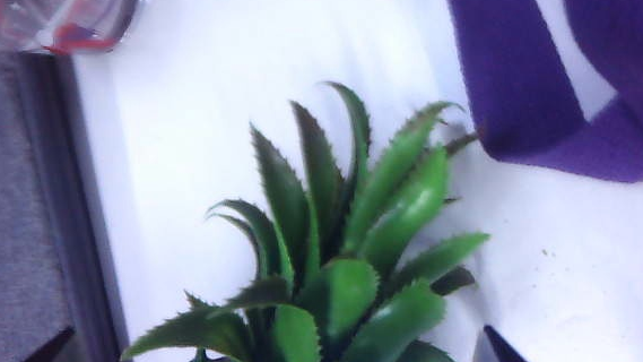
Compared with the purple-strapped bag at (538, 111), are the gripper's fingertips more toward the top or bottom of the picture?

bottom

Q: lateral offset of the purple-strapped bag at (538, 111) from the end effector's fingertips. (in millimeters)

right 73 mm

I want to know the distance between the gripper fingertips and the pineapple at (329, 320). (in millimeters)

50 mm

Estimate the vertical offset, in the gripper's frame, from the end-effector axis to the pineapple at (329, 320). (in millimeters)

down 36 mm

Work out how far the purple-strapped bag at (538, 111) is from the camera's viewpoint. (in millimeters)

160 mm

